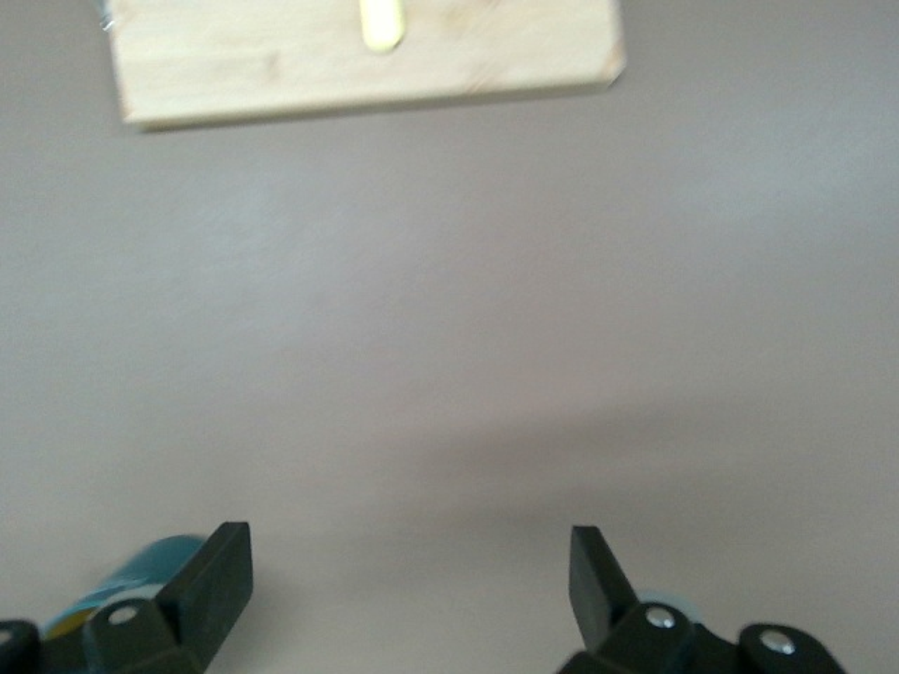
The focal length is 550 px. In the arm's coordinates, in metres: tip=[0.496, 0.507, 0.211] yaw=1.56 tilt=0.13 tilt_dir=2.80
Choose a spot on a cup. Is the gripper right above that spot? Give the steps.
Cup: at (145, 558)
Where the gripper would land: (422, 424)
Gap right in the image ~ -0.188 m
Gap up in the image ~ -0.085 m
Image right, in the arm's axes = (cos(yaw), sin(yaw)) = (cos(1.56), sin(1.56)) = (0.011, 1.000)
Image up, in the arm's axes = (-sin(yaw), cos(yaw)) = (-1.000, 0.011)
Move = gap right * image right + gap up * image up = -0.188 * (0.011, 1.000) + (-0.085) * (-1.000, 0.011) = (0.083, -0.189) m
Goal = tip + move = (0.496, 0.507) + (0.083, -0.189) = (0.579, 0.318) m
Length of the move = sqrt(0.083**2 + (-0.189)**2) = 0.206 m
Lined up (within 0.02 m)? 0.206 >= 0.02, so no
